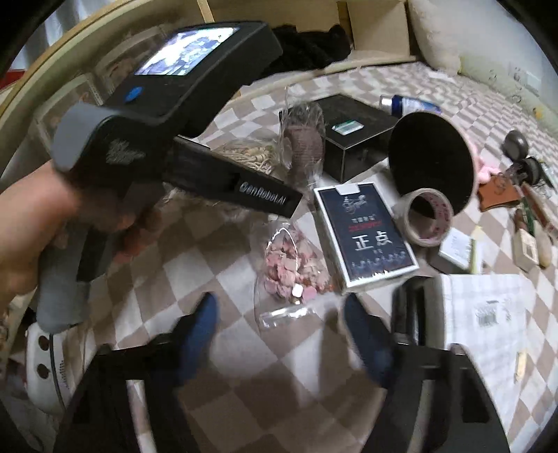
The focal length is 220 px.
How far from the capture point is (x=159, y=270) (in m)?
0.17

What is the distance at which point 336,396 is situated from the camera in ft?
0.34

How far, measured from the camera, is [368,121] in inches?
7.14

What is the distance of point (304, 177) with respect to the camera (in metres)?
0.18

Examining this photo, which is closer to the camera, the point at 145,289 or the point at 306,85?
the point at 145,289

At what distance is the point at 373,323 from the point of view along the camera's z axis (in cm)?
8.2

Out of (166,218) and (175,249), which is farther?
(166,218)

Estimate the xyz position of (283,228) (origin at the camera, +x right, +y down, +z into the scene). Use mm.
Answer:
(3, -10, 175)

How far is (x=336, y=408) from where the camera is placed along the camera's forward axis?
9.9cm

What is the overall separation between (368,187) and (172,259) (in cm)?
18.3

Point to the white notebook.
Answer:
(488, 310)

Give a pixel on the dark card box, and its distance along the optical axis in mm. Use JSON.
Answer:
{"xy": [364, 232], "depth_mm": 149}

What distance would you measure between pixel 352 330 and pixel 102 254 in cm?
13.8

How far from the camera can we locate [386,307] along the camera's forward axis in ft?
0.44

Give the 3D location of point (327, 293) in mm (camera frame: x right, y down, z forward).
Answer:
(32, 37, 144)

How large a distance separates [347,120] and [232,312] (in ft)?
0.67

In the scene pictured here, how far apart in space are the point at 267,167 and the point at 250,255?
0.334ft

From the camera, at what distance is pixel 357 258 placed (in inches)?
5.49

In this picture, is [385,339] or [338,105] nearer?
[385,339]
